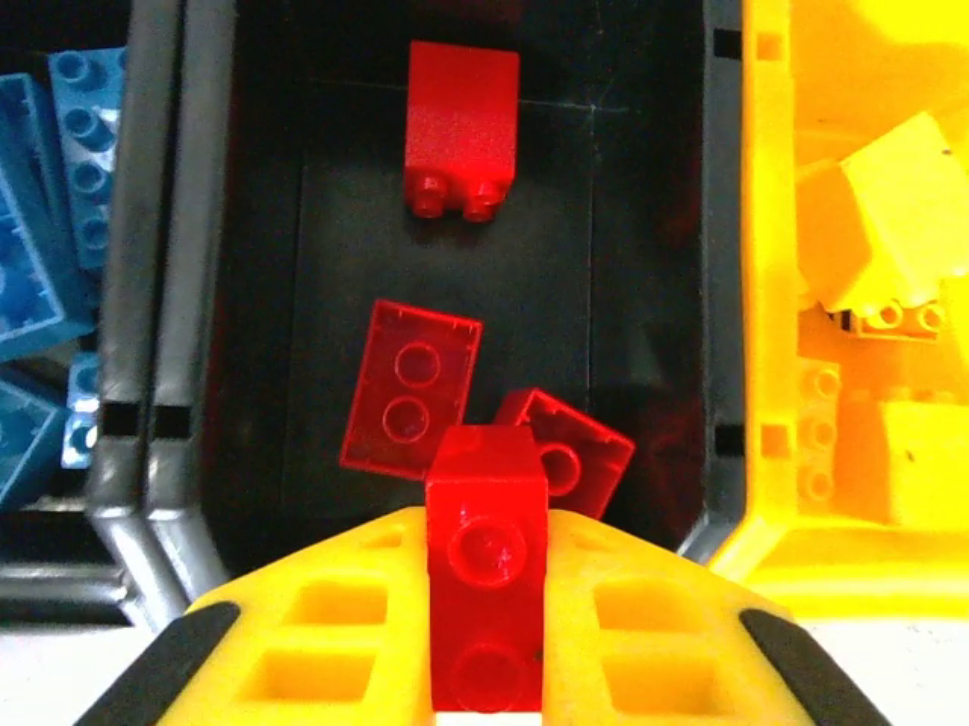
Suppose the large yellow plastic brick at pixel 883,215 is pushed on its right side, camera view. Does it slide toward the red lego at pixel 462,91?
yes
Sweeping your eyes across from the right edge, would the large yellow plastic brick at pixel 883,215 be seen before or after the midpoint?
before
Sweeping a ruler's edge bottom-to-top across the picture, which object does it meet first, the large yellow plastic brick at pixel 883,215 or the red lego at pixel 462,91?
the large yellow plastic brick
